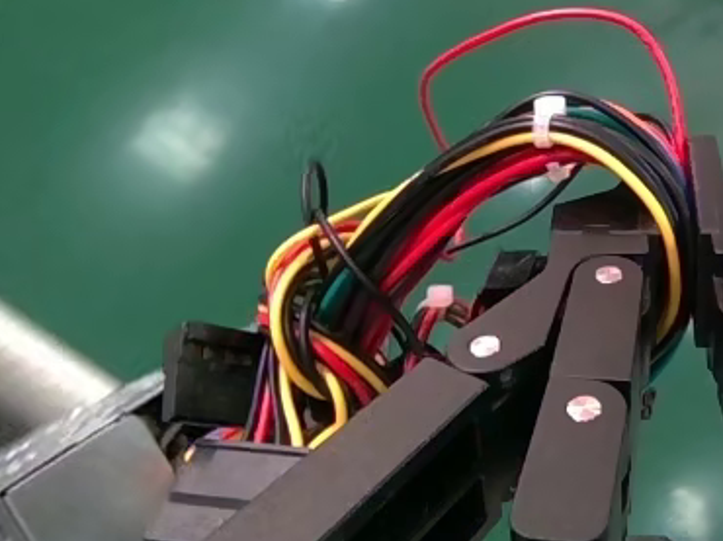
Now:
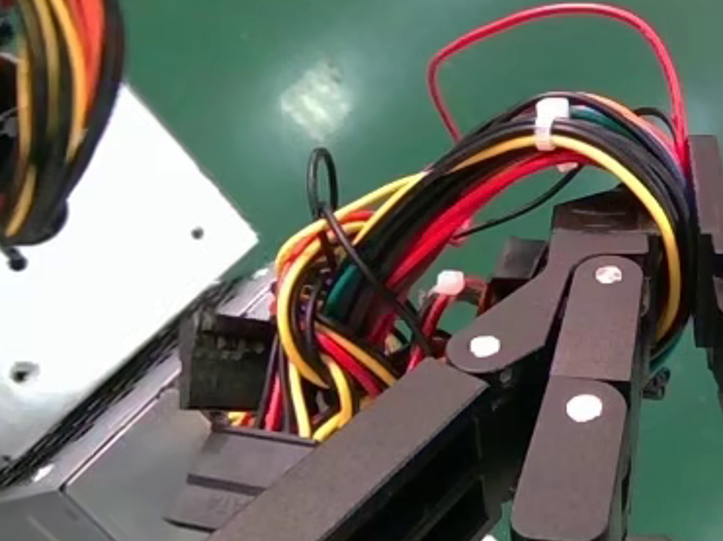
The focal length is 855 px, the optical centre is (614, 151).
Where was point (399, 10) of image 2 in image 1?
[244, 30]
